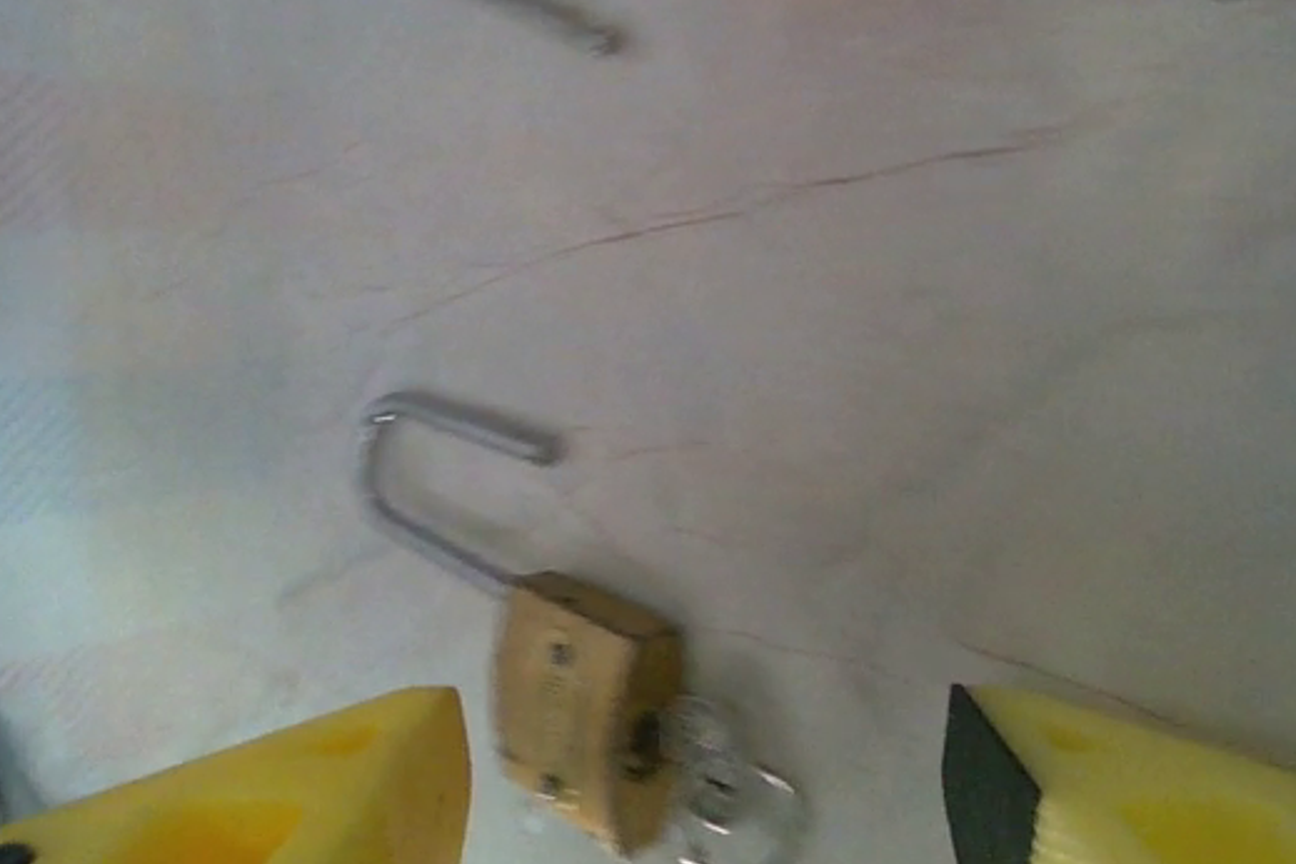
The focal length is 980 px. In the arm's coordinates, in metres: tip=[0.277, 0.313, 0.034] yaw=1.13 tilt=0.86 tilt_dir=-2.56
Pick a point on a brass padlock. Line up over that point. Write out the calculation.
Brass padlock: at (573, 710)
Where the gripper would land: (847, 674)
Gap right in the image ≈ -0.034 m
Gap up in the image ≈ -0.010 m
Image right, in the arm's axes = (cos(yaw), sin(yaw)) = (cos(1.13), sin(1.13)) = (0.427, 0.904)
Image up, in the arm's axes = (-sin(yaw), cos(yaw)) = (-0.904, 0.427)
Move = gap right × image right + gap up × image up = -0.034 × (0.427, 0.904) + (-0.010) × (-0.904, 0.427) = (-0.005, -0.035) m
New position = tip + move = (0.277, 0.313) + (-0.005, -0.035) = (0.272, 0.278) m
Length of the move = √((-0.005)² + (-0.035)²) = 0.035 m
Lined up before moving (within 0.02 m)? 0.035 ≥ 0.02, so no
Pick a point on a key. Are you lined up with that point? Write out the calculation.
Key: at (715, 797)
Where the gripper would land: (847, 674)
Gap right in the image ≈ -0.021 m
Gap up in the image ≈ -0.021 m
Image right, in the arm's axes = (cos(yaw), sin(yaw)) = (cos(1.13), sin(1.13)) = (0.427, 0.904)
Image up, in the arm's axes = (-sin(yaw), cos(yaw)) = (-0.904, 0.427)
Move = gap right × image right + gap up × image up = -0.021 × (0.427, 0.904) + (-0.021) × (-0.904, 0.427) = (0.010, -0.028) m
New position = tip + move = (0.277, 0.313) + (0.010, -0.028) = (0.287, 0.285) m
Length of the move = √(0.010² + (-0.028)²) = 0.030 m
Lined up (within 0.02 m)? 0.030 ≥ 0.02, so no
